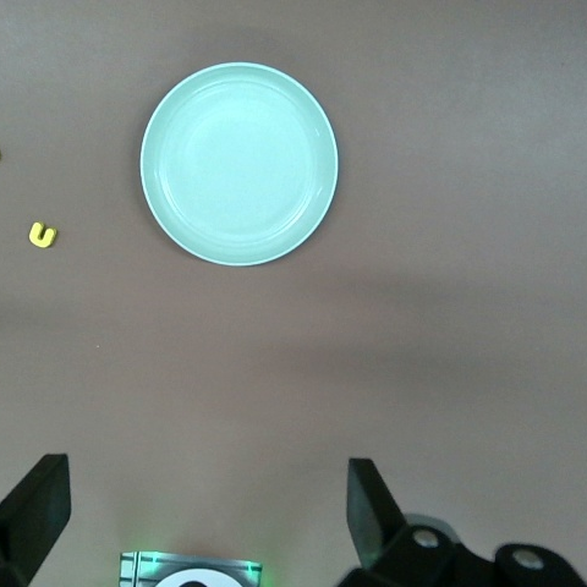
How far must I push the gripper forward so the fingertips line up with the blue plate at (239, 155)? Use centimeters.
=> 34.9
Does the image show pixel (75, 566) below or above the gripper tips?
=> below
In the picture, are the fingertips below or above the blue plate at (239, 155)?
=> below
